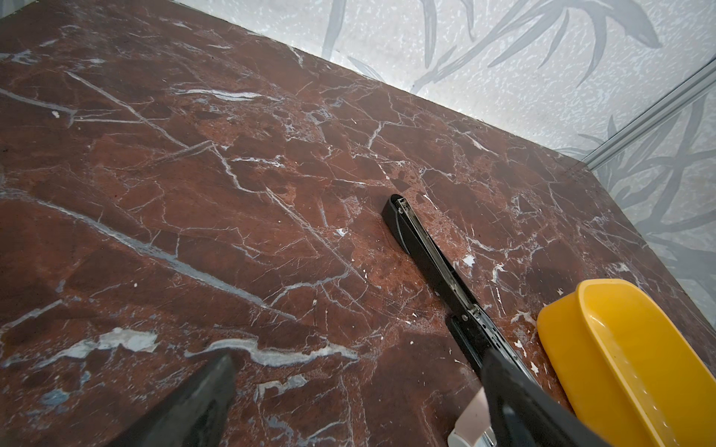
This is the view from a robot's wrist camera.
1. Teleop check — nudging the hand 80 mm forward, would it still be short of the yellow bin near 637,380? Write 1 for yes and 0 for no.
1
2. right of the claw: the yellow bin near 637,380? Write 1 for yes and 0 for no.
1
